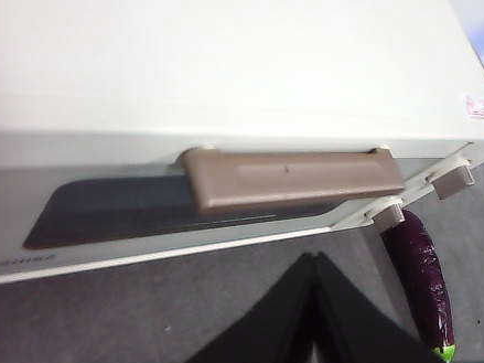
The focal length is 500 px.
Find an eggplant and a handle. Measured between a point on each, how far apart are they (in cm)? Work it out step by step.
Eggplant: pixel (408, 242), depth ≈ 51.4 cm
Handle: pixel (229, 181), depth ≈ 20.7 cm
Difference across the image ≈ 15.0 cm
Depth difference = 51.4 - 20.7 = 30.7 cm
Straight-line distance = √(difference across the image² + depth difference²) = √(15.0² + 30.7²) = 34.2 cm
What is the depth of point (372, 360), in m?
0.079
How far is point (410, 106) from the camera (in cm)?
29.9
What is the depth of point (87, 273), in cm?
35.3
